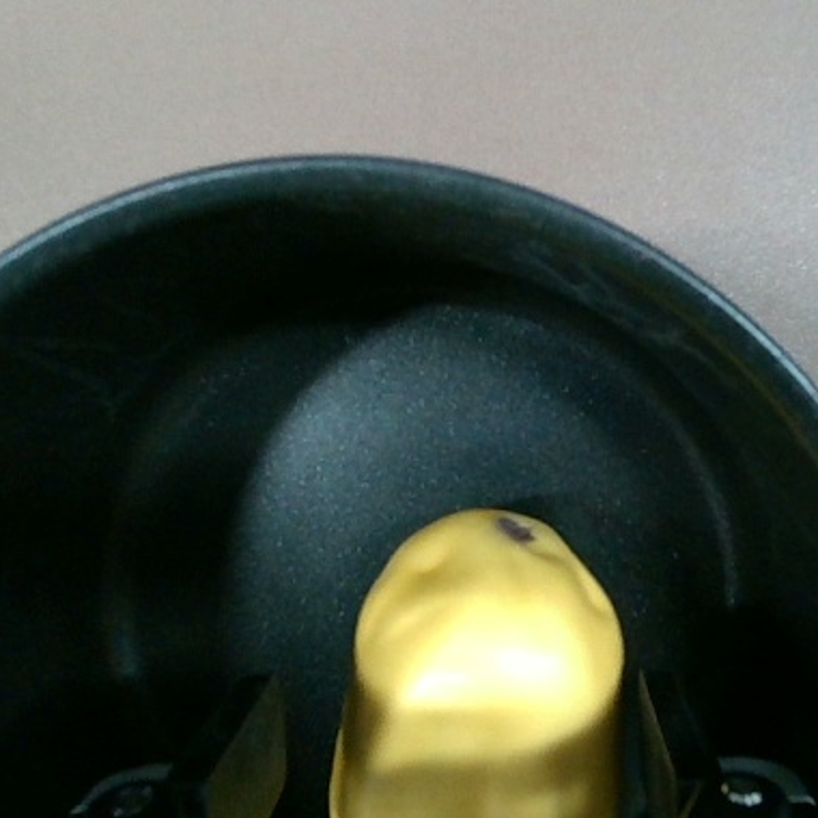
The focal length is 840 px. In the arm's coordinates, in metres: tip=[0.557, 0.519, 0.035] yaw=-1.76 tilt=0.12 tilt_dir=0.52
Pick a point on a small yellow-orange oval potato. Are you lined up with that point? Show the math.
Small yellow-orange oval potato: at (474, 713)
Where the gripper would land: (460, 704)
Gap right in the picture ≈ 0.006 m
Gap up in the picture ≈ 0.008 m
Picture right, in the arm's axes = (cos(yaw), sin(yaw)) = (cos(-1.76), sin(-1.76)) = (-0.188, -0.982)
Picture up, in the arm's axes = (-sin(yaw), cos(yaw)) = (0.982, -0.188)
Move = gap right * picture right + gap up * picture up = 0.006 * (-0.188, -0.982) + 0.008 * (0.982, -0.188) = (0.007, -0.007) m
New position = tip + move = (0.557, 0.519) + (0.007, -0.007) = (0.564, 0.512) m
Length of the move = sqrt(0.007^2 + (-0.007)^2) = 0.010 m
Lined up (within 0.02 m)? 0.010 < 0.02, so yes
